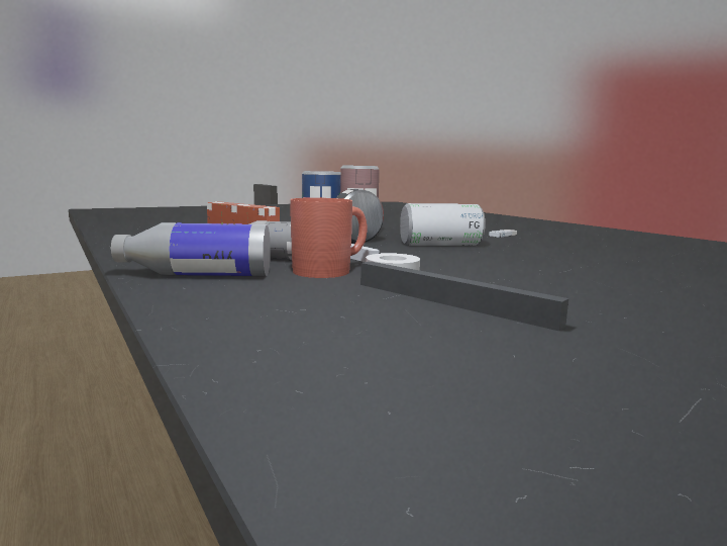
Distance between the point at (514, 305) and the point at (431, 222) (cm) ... 36.1cm
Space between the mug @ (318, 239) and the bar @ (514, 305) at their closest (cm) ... 4.1cm
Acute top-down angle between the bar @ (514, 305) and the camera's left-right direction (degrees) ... 42 deg
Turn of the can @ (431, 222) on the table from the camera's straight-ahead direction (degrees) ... 81 deg
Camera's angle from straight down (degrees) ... 78 deg
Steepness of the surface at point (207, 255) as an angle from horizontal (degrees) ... 87 deg
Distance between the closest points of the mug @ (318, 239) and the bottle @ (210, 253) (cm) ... 2.5cm
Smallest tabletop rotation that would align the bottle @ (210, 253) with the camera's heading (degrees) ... 87 deg
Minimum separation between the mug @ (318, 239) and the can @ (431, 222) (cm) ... 15.6cm
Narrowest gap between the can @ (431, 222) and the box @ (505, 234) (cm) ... 9.9cm
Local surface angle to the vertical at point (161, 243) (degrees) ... 22 deg
